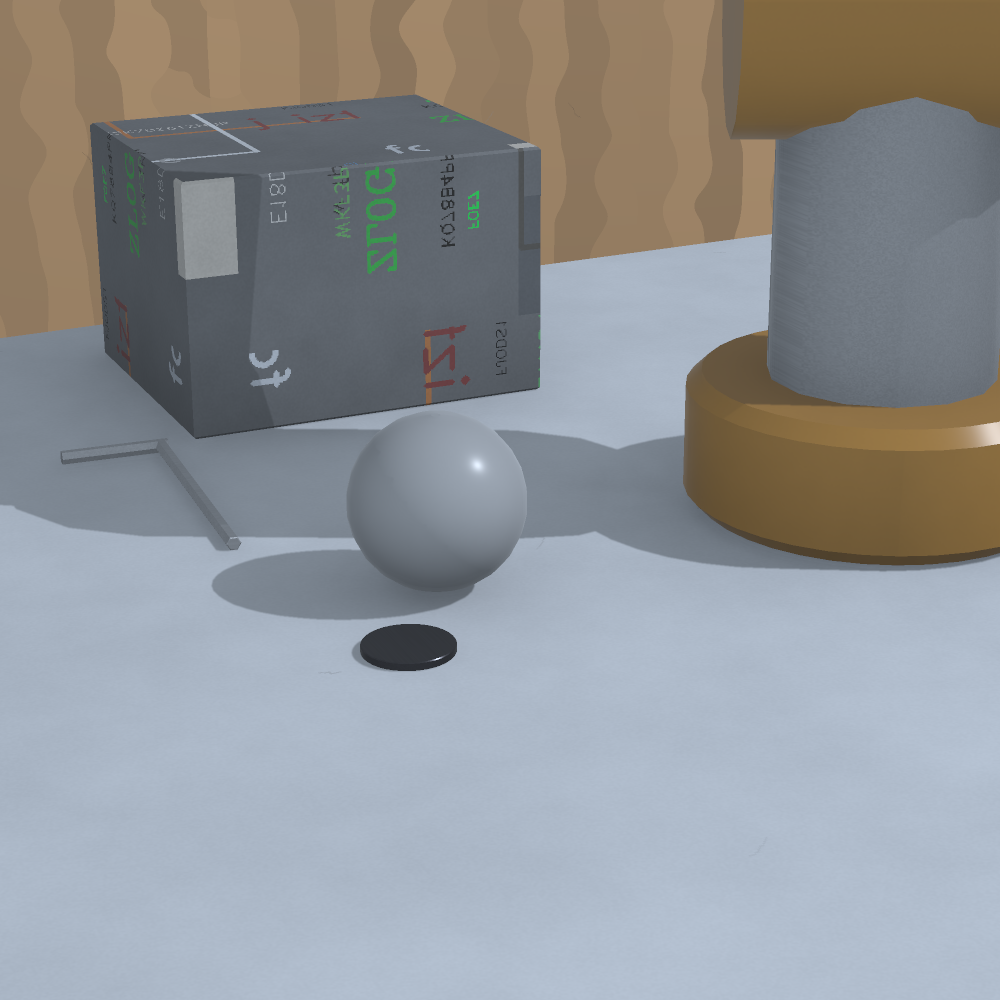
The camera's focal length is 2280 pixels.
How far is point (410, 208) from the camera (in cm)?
65.1
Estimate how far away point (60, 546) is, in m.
0.57
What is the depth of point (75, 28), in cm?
106.3
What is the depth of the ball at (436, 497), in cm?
52.9
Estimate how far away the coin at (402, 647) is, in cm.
49.9
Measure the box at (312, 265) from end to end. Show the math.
Physical size: about 14.1 cm
Opposite edges: (100, 284), (540, 246)
Size in pixels = sqrt((540 - 100)^2 + (284 - 246)^2) = 442 px
